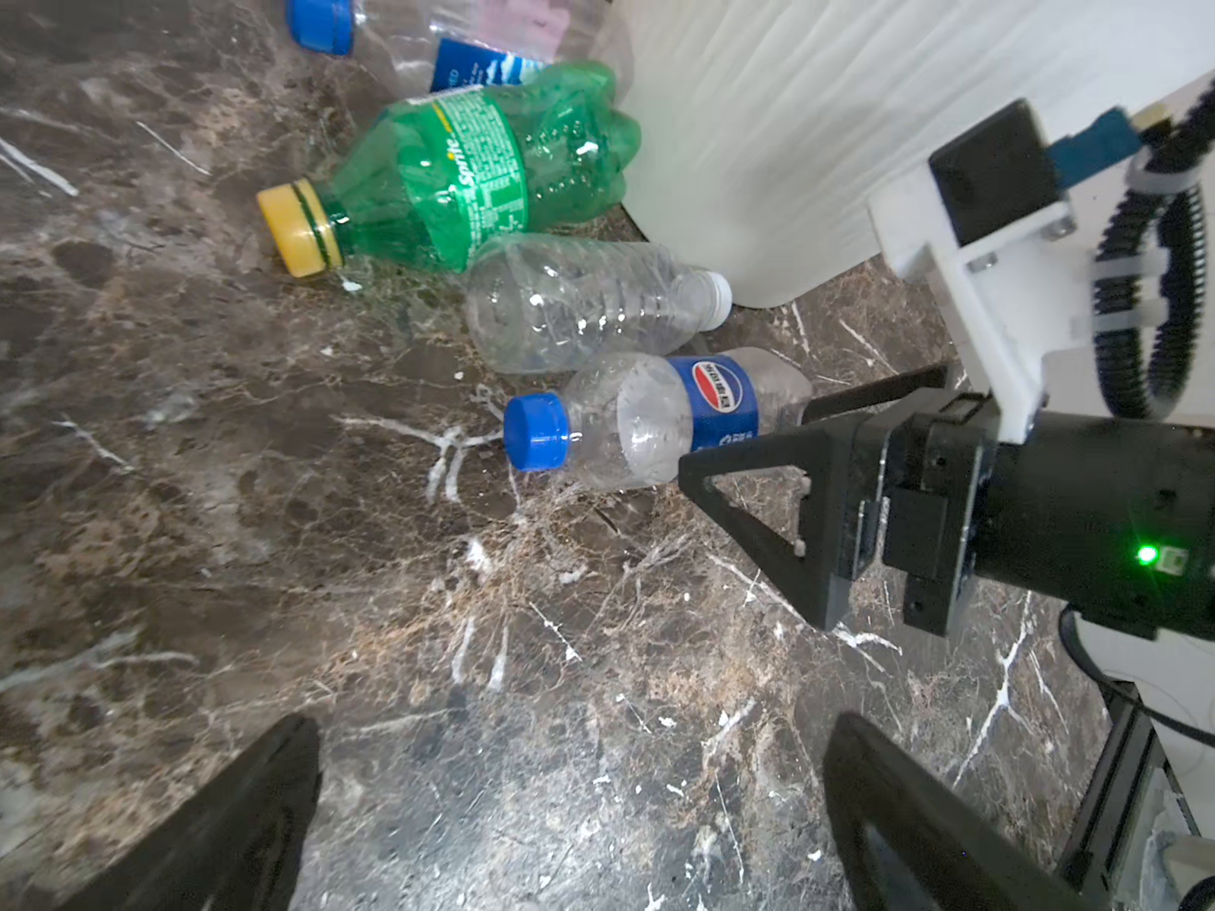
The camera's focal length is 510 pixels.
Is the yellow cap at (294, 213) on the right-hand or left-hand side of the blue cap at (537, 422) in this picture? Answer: left
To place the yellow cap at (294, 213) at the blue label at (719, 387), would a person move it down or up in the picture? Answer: down
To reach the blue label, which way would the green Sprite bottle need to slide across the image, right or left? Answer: right
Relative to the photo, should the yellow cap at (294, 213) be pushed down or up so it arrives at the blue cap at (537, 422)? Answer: down
